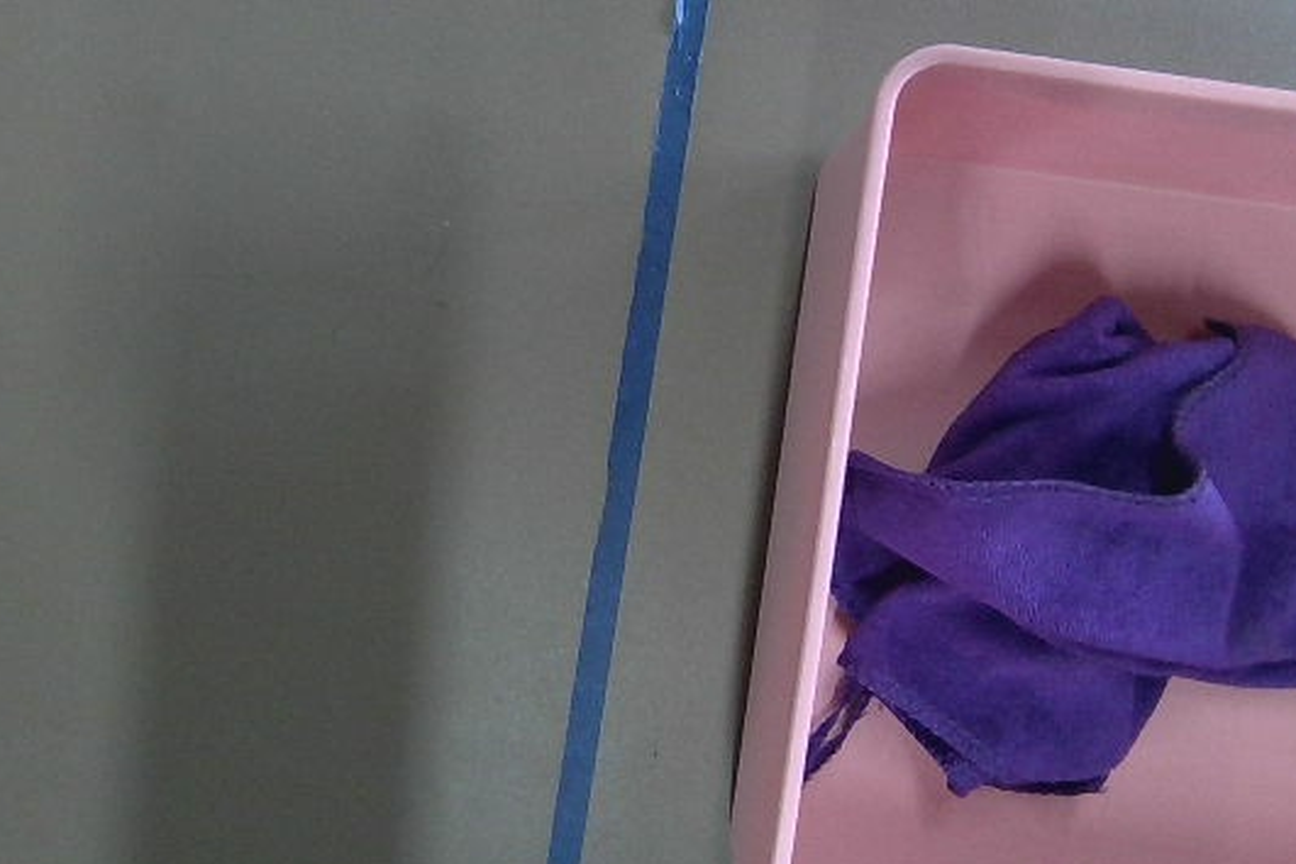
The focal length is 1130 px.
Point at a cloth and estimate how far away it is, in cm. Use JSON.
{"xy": [1099, 577], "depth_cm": 30.3}
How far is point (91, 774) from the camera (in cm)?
35.5
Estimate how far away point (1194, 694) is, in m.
0.352
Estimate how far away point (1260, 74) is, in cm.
34.9
